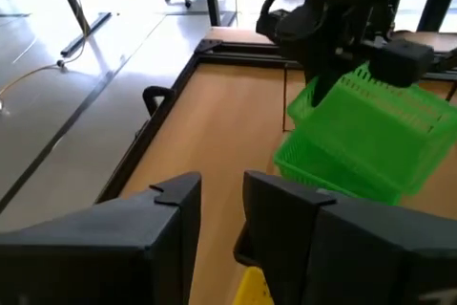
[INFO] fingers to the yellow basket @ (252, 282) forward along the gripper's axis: 157 millimetres
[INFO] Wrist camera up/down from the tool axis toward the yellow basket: down
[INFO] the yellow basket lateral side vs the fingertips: right
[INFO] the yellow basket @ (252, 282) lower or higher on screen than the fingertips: lower
